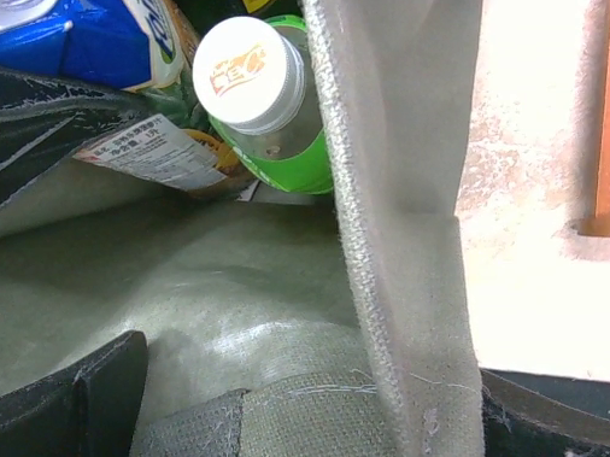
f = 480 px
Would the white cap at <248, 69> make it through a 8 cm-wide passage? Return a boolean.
True
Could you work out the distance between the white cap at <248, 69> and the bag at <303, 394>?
9.1 cm
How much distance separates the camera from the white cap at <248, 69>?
13.3 cm
